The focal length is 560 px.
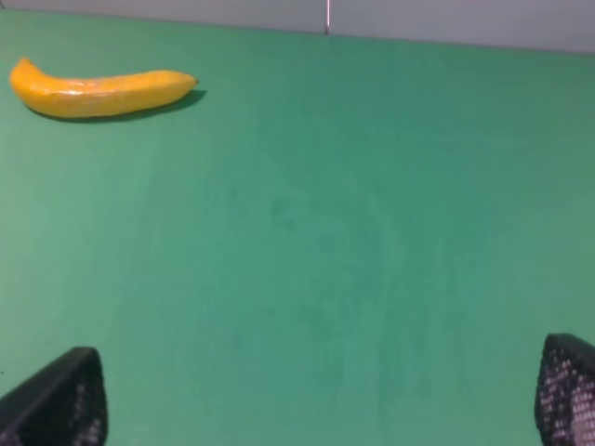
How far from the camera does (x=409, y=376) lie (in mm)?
388

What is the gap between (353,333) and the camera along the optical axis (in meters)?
0.409

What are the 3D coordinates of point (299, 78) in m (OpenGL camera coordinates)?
(0.000, 0.158, -0.617)

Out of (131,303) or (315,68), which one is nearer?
(131,303)

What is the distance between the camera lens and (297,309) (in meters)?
0.422

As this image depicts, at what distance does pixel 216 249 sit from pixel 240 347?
91mm

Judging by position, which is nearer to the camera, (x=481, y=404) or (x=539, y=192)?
(x=481, y=404)

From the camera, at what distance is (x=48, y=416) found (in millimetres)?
98

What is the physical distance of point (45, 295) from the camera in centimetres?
43.0

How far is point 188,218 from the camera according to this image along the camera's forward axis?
0.480 metres

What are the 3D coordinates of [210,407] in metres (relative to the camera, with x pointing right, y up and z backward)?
(-0.058, -0.121, -0.373)

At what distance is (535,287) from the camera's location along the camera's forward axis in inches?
17.31

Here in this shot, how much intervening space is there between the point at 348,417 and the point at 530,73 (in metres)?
0.447

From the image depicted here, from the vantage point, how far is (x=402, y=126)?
1.856 feet

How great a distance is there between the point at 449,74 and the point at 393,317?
32.5 cm

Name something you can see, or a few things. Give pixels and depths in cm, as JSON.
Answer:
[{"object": "banana", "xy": [100, 91], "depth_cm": 54.2}]

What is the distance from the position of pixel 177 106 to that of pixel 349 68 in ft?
0.636

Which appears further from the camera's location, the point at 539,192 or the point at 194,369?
the point at 539,192
